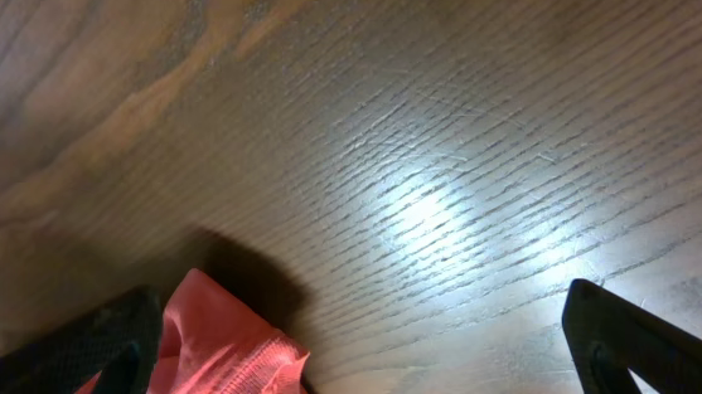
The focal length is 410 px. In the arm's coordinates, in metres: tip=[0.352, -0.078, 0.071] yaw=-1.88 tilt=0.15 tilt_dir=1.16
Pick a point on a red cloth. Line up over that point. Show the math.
Red cloth: pixel (227, 355)
Where the gripper would land: (390, 171)
Error right in the picture ≈ -0.067 m
Error up in the picture ≈ -0.079 m
Picture right, in the arm's axes = (cos(yaw), sin(yaw)) = (cos(-1.88), sin(-1.88)) = (-0.304, -0.953)
Picture up, in the arm's axes = (-sin(yaw), cos(yaw)) = (0.953, -0.304)
Move = error right × picture right + error up × picture up = -0.067 × (-0.304, -0.953) + (-0.079) × (0.953, -0.304) = (-0.055, 0.088) m
Goal = tip + move = (0.352, -0.078) + (-0.055, 0.088) = (0.297, 0.010) m
Length of the move = √((-0.055)² + 0.088²) = 0.104 m
Lined up already (within 0.02 m)? 0.104 ≥ 0.02, so no
